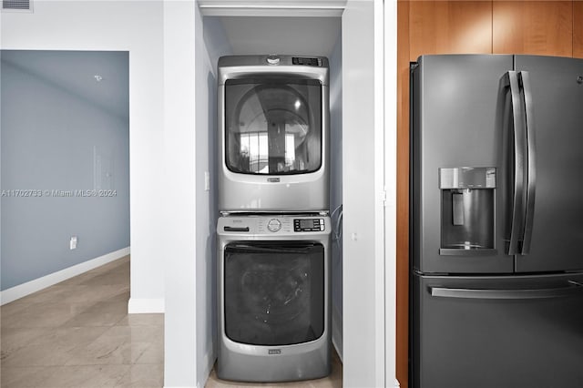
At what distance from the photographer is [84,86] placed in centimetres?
407

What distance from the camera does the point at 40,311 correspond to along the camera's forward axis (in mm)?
3156

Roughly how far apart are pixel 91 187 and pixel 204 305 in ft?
11.5

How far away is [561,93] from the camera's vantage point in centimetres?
136

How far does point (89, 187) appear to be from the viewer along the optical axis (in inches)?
179

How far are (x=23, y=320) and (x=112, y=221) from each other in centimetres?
260

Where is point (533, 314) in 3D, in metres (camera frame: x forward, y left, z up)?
(1.36, -0.98, -0.49)

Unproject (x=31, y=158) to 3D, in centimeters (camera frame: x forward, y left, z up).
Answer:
(371, 287, 39)

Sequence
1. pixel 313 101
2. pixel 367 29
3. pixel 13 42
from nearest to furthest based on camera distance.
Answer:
1. pixel 367 29
2. pixel 313 101
3. pixel 13 42

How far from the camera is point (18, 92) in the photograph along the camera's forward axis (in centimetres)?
360

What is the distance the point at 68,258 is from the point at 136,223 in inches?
73.1

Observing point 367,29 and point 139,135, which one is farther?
point 139,135

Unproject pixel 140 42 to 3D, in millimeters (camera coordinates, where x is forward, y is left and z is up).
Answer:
(3146, 1409, 1417)

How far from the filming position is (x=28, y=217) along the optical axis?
3.74 m

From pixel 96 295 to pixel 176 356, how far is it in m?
2.43

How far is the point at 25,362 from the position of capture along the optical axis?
87.0 inches

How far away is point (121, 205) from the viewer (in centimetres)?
561

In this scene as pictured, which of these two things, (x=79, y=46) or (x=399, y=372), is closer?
(x=399, y=372)

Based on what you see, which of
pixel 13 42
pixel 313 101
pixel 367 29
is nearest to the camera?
pixel 367 29

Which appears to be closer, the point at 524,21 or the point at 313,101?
the point at 524,21

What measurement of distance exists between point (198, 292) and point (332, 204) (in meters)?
1.30

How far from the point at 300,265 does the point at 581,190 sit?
137 centimetres

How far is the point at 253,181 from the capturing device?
206cm
